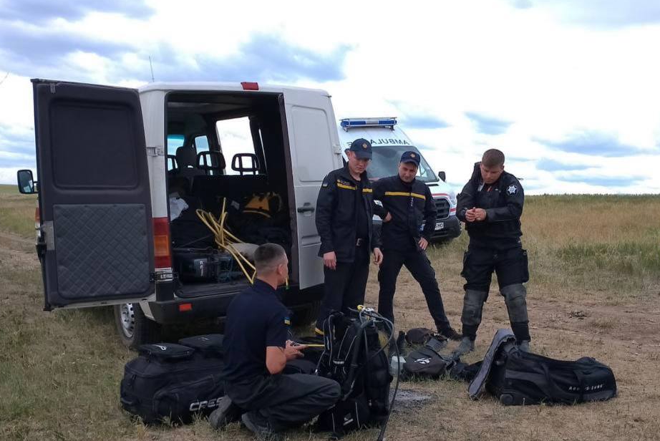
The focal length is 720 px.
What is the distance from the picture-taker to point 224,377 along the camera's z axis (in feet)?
13.8

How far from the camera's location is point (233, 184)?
25.3 feet

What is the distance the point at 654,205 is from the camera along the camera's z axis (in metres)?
28.7

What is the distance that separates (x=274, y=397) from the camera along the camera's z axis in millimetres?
4122

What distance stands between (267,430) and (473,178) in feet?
9.91

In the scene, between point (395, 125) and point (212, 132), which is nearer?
point (212, 132)

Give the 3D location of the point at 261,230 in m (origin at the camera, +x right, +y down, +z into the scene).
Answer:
(-0.66, 0.10, 7.03)

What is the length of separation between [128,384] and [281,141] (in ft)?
11.5

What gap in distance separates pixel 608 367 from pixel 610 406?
0.34 m

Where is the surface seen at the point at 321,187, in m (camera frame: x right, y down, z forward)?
(-0.08, -0.29, 6.38)

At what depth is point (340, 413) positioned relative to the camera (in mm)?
4264

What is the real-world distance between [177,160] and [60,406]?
3.35m

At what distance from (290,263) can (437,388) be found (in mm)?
1826

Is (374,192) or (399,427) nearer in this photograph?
(399,427)

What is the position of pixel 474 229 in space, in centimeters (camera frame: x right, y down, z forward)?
(124, 8, 611)

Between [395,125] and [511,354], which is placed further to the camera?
[395,125]

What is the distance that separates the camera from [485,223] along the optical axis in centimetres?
605

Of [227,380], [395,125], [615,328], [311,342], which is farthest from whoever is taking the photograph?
[395,125]

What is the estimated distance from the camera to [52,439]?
433 cm

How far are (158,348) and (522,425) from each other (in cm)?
239

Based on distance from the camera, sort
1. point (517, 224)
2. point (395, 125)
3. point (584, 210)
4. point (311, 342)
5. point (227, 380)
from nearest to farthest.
1. point (227, 380)
2. point (311, 342)
3. point (517, 224)
4. point (395, 125)
5. point (584, 210)

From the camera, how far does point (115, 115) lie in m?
5.50

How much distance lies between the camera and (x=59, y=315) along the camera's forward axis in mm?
8196
